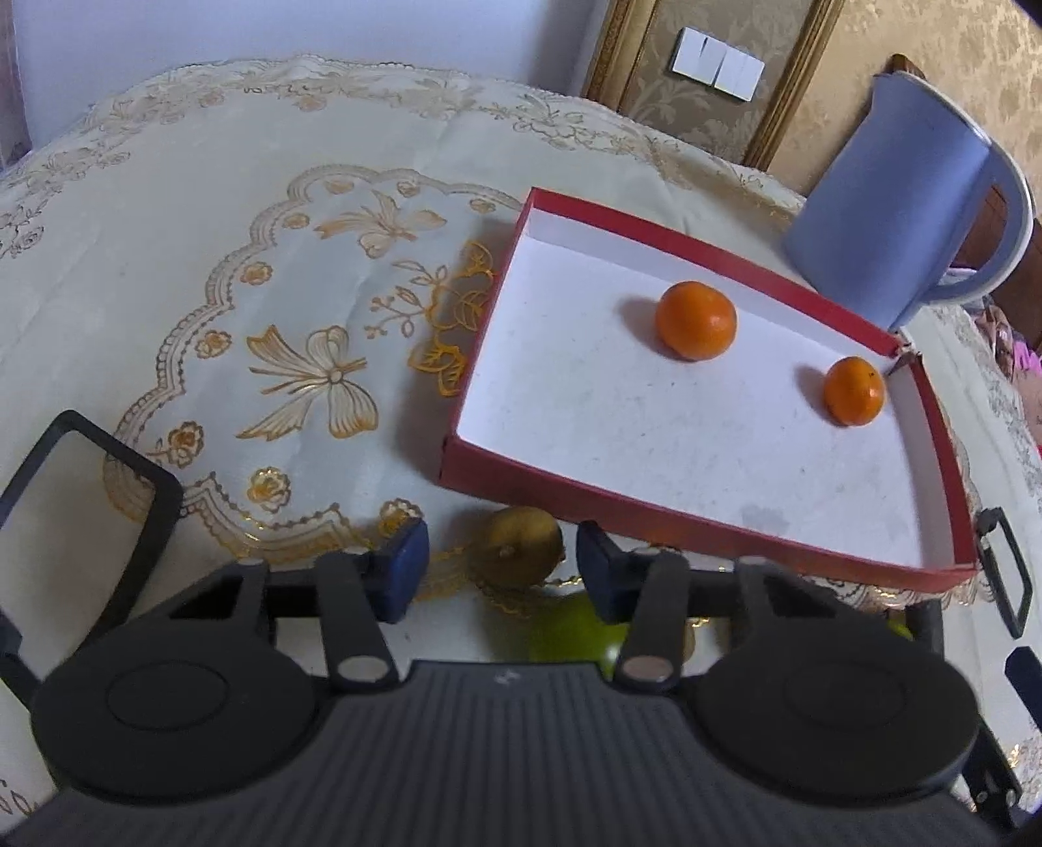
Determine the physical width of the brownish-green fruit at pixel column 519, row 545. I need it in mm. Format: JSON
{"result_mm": 31}

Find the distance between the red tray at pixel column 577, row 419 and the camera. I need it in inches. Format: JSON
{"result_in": 8.5}

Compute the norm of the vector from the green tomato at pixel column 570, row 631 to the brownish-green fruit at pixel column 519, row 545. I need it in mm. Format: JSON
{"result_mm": 33}

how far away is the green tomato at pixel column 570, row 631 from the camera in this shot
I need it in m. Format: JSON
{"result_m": 0.135}

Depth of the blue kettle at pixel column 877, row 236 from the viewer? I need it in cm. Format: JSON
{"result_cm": 30.2}

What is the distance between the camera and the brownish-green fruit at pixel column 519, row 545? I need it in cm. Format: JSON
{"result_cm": 15.3}

